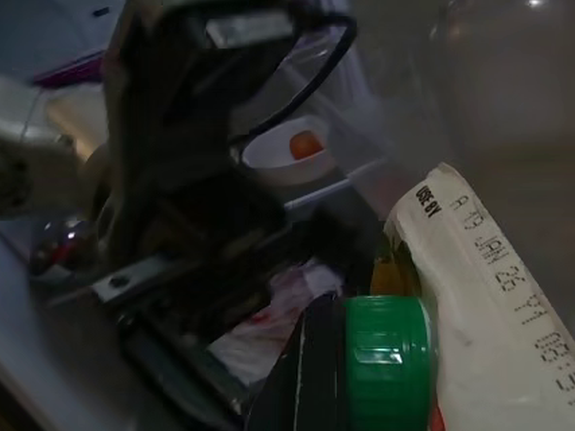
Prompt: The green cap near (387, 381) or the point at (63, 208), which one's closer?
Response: The green cap near (387, 381).

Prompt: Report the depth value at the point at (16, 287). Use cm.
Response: Approx. 62.8 centimeters.

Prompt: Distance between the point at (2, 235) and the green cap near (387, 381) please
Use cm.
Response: Approx. 64.7 centimeters.

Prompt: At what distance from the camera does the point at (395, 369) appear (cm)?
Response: Approx. 7.5 centimeters.

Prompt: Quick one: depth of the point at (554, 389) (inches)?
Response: Approx. 2.5 inches.

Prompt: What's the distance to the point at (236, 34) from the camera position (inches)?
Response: Approx. 5.5 inches.

